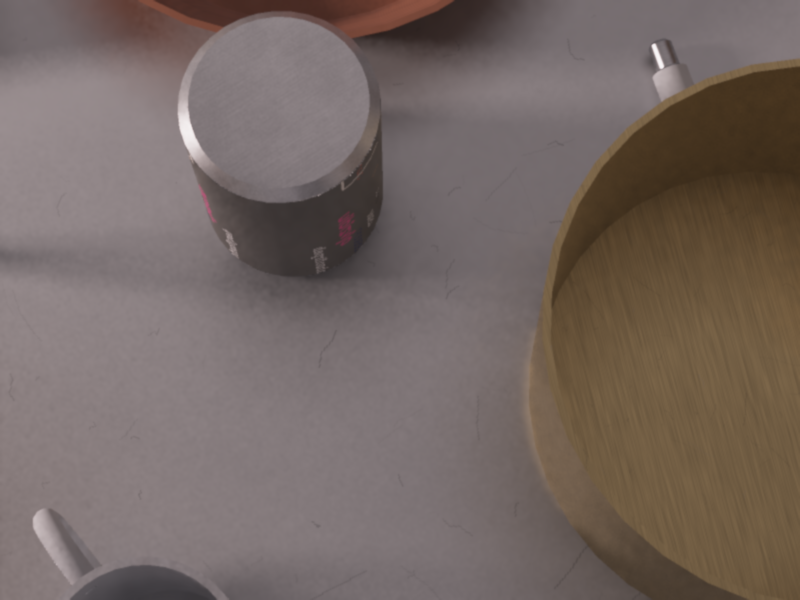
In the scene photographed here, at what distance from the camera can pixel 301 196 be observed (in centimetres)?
67.8

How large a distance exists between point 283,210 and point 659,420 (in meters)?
0.184

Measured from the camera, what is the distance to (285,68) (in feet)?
2.255

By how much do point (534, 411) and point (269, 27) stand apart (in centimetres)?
18.2

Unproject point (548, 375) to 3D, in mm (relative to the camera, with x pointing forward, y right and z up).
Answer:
(653, 51, -26)

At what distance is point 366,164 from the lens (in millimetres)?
693

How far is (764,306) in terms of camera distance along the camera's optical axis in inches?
30.48

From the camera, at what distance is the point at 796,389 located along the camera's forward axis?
76.6cm

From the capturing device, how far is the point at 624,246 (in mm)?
781

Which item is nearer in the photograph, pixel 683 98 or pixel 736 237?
pixel 683 98

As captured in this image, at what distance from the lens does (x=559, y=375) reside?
2.516ft

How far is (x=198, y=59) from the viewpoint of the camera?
0.689m

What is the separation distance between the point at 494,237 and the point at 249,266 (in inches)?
4.04

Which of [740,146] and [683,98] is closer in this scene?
[683,98]

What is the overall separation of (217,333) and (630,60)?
0.692ft

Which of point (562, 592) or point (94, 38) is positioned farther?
point (94, 38)

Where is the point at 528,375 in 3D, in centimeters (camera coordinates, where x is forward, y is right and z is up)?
(77.1, 5.2, -3.1)
